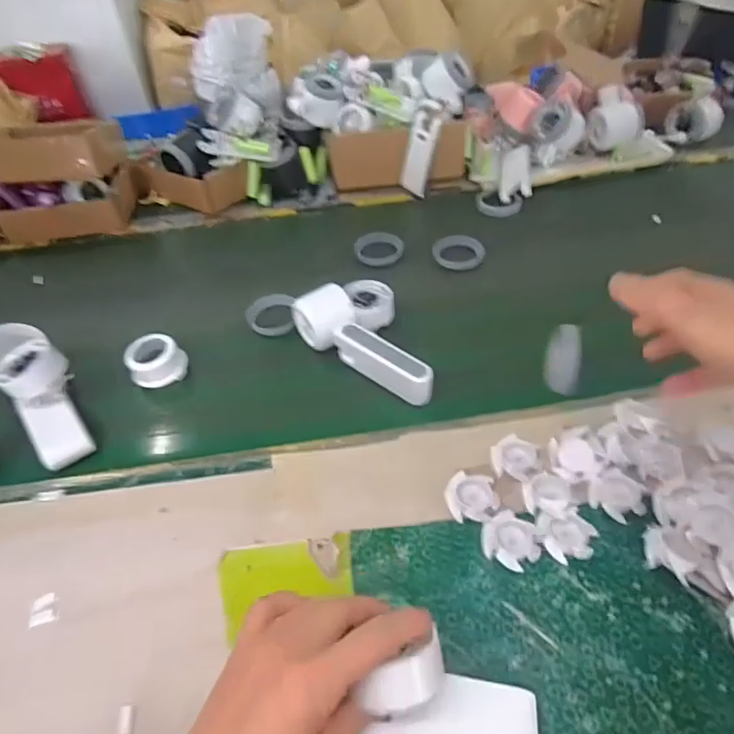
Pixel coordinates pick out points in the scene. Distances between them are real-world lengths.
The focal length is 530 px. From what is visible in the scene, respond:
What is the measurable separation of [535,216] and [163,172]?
1.736 ft

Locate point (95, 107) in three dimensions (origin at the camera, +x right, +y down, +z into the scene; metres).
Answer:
(-1.220, -1.165, 2.385)

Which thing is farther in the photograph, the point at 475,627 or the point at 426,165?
the point at 426,165

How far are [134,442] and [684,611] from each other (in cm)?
46.3

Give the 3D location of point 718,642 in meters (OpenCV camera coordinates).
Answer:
(0.222, 0.174, 0.336)

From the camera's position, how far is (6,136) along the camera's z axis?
778mm

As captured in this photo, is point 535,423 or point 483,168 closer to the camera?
point 535,423

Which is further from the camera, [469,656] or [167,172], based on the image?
[167,172]

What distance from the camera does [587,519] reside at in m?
0.396

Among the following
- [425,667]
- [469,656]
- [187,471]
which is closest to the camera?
[425,667]

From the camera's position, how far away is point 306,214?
0.749 m

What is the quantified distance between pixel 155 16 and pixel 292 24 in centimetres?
65.9

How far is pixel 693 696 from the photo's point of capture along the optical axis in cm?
31.8

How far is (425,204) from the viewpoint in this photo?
747 millimetres

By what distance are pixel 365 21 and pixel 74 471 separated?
2594mm

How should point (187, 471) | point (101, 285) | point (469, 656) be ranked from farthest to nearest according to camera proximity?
point (101, 285) → point (187, 471) → point (469, 656)

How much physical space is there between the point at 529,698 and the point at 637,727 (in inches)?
2.58

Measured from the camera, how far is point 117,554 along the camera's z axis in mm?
404

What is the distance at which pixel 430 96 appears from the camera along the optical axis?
30.09 inches

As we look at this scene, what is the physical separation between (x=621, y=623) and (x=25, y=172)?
0.956 metres

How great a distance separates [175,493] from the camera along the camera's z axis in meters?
0.438

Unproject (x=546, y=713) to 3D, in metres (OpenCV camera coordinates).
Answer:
(0.107, 0.206, 0.317)

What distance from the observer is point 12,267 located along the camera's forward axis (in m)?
0.678
